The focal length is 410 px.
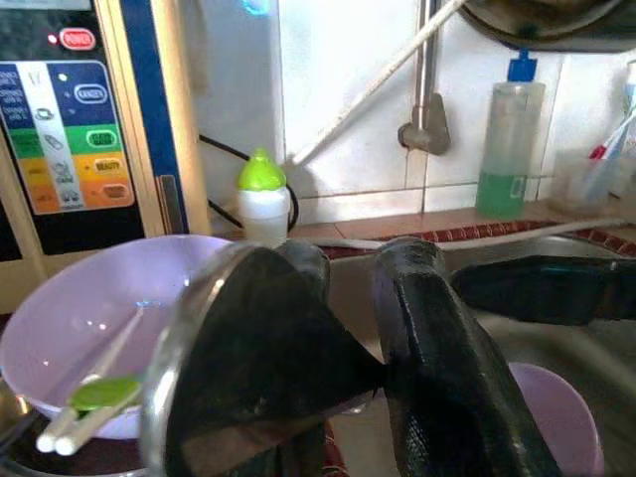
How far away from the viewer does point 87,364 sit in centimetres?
22.4

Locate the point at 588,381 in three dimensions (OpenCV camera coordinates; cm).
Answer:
(31.3, 16.6, 46.4)

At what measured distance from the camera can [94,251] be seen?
303 mm

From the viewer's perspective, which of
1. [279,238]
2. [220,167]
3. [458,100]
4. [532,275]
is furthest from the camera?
[458,100]

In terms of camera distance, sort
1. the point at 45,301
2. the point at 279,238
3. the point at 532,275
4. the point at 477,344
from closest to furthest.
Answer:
the point at 477,344 → the point at 532,275 → the point at 45,301 → the point at 279,238

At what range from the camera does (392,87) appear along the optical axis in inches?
19.20

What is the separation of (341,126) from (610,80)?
41.2cm

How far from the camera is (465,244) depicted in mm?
476

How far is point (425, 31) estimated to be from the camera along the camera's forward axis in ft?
1.338

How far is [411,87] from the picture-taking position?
0.492 metres

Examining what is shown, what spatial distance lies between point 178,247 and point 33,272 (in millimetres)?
113

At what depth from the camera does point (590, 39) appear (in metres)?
0.513

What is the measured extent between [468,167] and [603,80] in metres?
0.236

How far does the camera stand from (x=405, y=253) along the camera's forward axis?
94mm

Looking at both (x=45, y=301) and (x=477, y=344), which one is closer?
(x=477, y=344)

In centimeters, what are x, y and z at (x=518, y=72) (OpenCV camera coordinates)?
(24.3, -20.5, 48.9)

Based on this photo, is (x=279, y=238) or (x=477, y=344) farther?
(x=279, y=238)

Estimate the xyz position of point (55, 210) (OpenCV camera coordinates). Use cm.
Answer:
(-19.0, -2.0, 28.5)

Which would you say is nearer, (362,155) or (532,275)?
(532,275)

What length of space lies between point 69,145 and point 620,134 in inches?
23.52

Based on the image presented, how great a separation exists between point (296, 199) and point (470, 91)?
271 millimetres

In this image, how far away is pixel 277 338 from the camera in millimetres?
77

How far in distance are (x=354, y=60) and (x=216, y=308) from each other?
0.459 metres
